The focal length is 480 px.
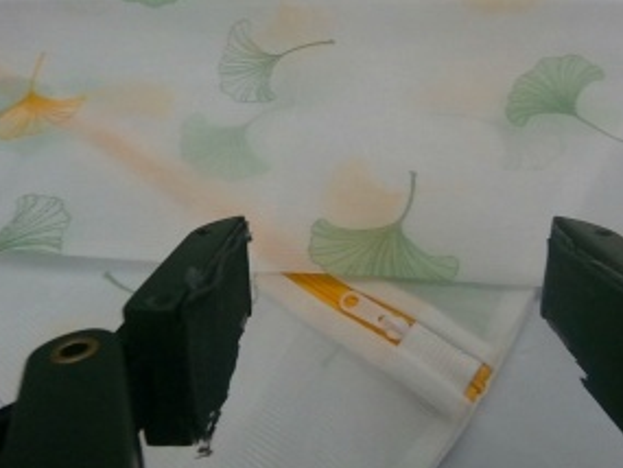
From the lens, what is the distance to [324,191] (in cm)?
20.0

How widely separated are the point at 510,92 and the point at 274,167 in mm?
125

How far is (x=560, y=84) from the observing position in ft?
0.751

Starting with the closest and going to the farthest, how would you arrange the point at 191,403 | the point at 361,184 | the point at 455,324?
the point at 191,403 < the point at 455,324 < the point at 361,184

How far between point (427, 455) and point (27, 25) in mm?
307

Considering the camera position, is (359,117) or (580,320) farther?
(359,117)

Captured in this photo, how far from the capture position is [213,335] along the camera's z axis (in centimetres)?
8.1

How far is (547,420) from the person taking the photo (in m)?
0.141

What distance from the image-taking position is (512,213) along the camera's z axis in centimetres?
18.6

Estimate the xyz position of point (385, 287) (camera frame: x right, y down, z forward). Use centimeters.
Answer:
(2.7, 1.9, 17.0)

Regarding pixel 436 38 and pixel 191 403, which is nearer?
pixel 191 403

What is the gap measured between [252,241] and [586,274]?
0.131 metres

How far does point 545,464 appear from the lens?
0.134 m

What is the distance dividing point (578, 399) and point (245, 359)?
0.354ft

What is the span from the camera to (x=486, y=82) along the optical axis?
234 millimetres

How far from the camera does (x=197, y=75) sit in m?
0.254

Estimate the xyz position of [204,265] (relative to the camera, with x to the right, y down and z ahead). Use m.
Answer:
(-0.018, 0.005, 0.082)

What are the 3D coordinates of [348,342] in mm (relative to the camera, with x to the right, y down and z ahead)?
(13, 37, 161)

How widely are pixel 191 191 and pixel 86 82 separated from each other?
4.29 inches

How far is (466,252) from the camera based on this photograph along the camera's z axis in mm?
176

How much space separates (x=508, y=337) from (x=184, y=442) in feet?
0.385

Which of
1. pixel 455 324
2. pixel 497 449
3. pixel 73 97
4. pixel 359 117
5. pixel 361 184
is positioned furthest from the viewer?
pixel 73 97

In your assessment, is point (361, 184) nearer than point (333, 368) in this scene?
No
